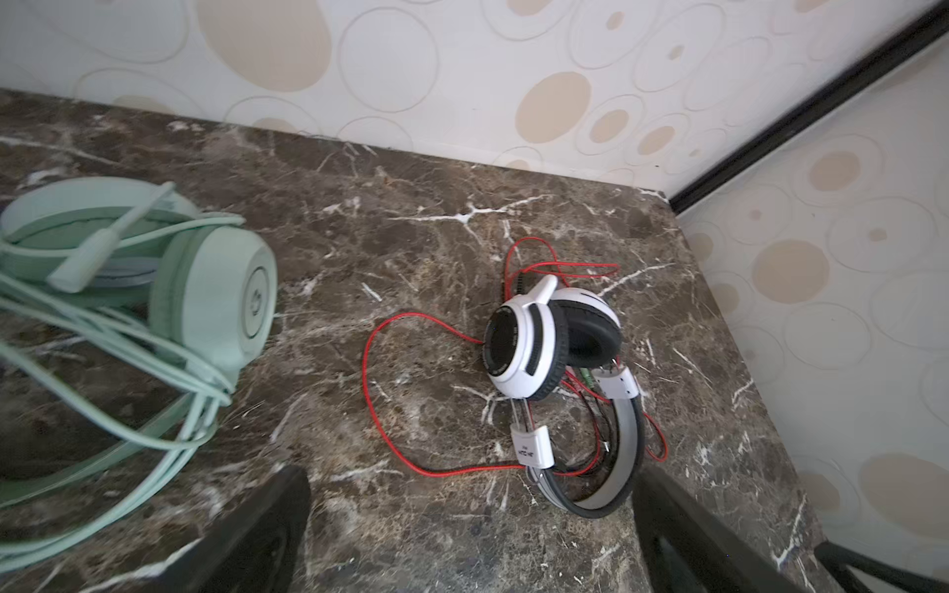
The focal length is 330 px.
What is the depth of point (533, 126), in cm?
47.2
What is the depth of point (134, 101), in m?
0.318
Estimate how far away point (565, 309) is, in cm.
33.9
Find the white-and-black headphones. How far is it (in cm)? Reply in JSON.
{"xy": [551, 330], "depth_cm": 30.1}
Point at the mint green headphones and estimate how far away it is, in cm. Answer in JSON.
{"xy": [107, 243], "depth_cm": 14.6}
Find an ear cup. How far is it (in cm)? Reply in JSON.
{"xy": [594, 334], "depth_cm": 33.8}
